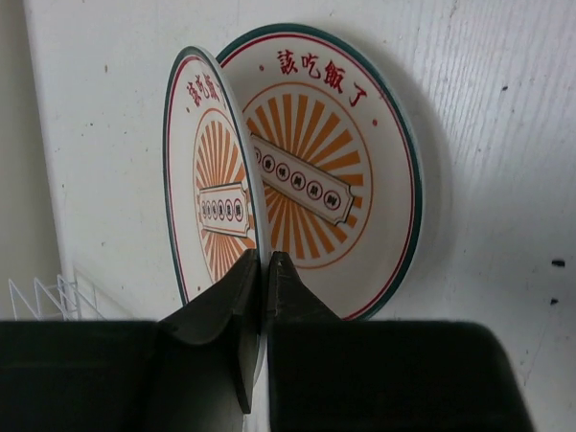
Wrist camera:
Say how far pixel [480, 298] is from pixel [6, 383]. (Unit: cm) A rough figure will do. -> My estimate is 18 cm.
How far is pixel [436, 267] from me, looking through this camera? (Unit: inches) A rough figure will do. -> Pixel [436, 267] sits about 7 in away.
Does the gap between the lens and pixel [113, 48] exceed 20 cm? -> yes
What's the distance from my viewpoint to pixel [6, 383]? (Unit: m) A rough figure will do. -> It's about 0.03 m away.
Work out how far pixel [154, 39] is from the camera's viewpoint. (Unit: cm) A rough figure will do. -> 30 cm from the camera.
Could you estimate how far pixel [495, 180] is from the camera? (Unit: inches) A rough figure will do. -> About 6 in.
